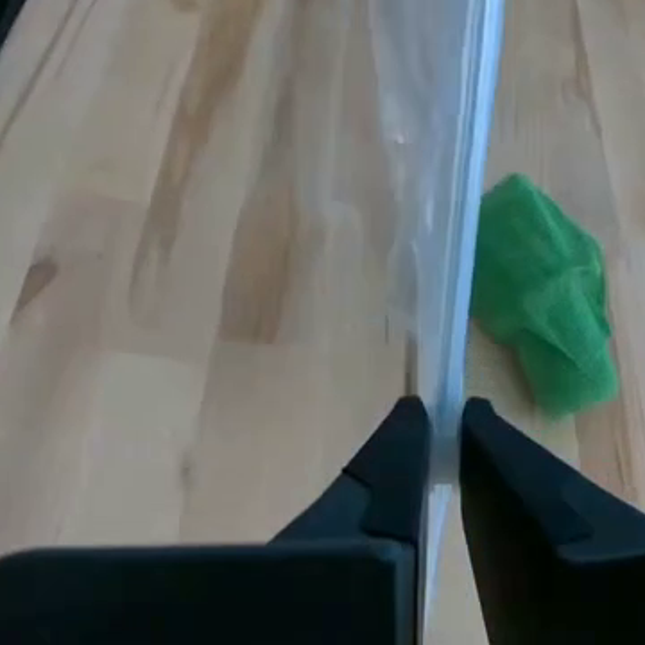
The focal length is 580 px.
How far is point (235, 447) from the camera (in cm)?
24.6
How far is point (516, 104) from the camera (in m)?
0.378
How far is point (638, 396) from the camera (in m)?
0.300
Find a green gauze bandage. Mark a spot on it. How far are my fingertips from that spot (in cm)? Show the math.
Where the fingertips would meet: at (445, 423), depth ≈ 10.9 cm
Green gauze bandage: at (541, 283), depth ≈ 26.9 cm
Forward = object depth - fingertip depth = 26.9 - 10.9 = 16.0 cm
Right of the fingertips ≈ 6.0 cm
Down from the fingertips ≈ -3.7 cm
Straight-line distance = sqrt(forward^2 + right^2 + down^2) = sqrt(16.0^2 + 6.0^2 + (-3.7)^2) = 17.5 cm
